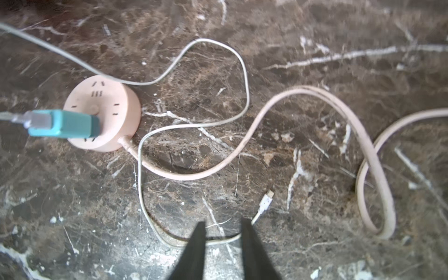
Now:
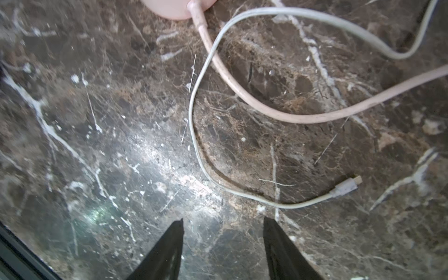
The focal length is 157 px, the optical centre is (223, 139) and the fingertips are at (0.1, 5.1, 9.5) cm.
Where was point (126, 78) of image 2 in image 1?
[91, 201]
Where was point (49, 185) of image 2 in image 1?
out of view
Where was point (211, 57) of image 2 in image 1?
[140, 162]
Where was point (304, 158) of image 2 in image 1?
[227, 195]
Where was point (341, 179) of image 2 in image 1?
[259, 197]
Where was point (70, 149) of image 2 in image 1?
out of view
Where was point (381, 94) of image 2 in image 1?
[247, 134]
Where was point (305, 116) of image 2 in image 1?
[214, 167]
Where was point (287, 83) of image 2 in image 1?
[195, 153]
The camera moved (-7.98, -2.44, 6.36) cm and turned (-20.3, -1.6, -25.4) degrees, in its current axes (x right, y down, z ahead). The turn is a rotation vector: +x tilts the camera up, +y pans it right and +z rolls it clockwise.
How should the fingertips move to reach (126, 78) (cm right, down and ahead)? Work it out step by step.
In image 1: (91, 201)
Lens distortion: small
Without the rotation = (91, 201) rotated by (20.3, 1.6, 25.4) degrees = (98, 85)
Disparity in x = 98 - 126 = -28 px
Pixels from centre = 98 - 223 = -125 px
Depth = (focal length * move right - pixels from centre * move ahead) / disparity = (157 * (-7.98) - (-125) * 6.36) / (-28) = (-1252.86 - (-795)) / (-28) = -457.86 / (-28) = 16.4 cm
Right of the camera: about -10.2 cm
Down from the camera: about -6.0 cm
From the fingertips = (right, down, depth) - fingertips = (-10.2, -6.0, 16.4) - (0.1, 5.1, 9.5) = (-10.3, -11.1, 6.9) cm
Is that point where the fingertips would close? no
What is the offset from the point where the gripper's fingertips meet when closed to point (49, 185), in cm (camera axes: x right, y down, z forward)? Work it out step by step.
In image 1: out of view, so can't triangulate
Depth: about 19.3 cm
Right of the camera: about -21.5 cm
Down from the camera: about 5.3 cm
From the fingertips = (right, down, depth) - fingertips = (-21.5, 5.3, 19.3) - (0.1, 5.1, 9.5) = (-21.6, 0.2, 9.8) cm
Is that point where the fingertips would close? no
